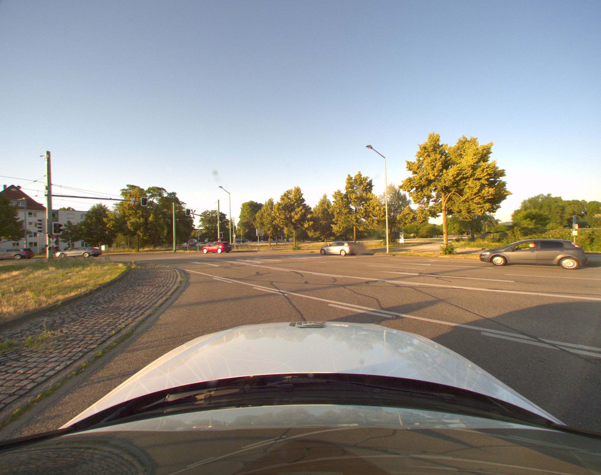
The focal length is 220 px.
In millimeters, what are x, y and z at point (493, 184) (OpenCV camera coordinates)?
(14640, -3952, 17466)

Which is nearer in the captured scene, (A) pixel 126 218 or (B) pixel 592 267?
(B) pixel 592 267

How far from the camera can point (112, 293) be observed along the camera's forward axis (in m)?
6.25

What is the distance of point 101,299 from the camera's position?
567 centimetres

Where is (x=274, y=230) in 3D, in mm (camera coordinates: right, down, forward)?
(-6097, -1185, 44888)

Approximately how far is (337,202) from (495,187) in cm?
1357

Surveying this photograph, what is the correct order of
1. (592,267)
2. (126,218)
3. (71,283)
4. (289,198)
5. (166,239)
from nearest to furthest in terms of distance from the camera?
1. (71,283)
2. (592,267)
3. (289,198)
4. (126,218)
5. (166,239)

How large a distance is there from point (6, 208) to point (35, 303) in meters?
49.4

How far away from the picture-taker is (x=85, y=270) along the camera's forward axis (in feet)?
35.9

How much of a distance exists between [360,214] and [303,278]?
17979mm

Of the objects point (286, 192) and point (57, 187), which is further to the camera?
point (286, 192)

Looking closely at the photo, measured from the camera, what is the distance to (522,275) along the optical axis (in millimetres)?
8945

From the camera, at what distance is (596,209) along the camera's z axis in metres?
67.2

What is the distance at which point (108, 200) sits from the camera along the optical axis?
21616 mm

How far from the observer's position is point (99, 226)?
150 feet

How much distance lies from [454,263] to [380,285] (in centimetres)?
888

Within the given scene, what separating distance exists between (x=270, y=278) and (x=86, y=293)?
5353 mm

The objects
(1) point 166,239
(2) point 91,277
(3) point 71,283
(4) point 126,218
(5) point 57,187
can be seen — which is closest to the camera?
(3) point 71,283

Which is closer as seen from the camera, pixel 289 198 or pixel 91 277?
pixel 91 277

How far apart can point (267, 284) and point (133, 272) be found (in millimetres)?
7610

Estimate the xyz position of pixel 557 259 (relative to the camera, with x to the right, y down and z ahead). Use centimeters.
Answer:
(1237, 112, 1103)

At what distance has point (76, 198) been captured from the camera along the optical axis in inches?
755

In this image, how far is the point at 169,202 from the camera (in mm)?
47647
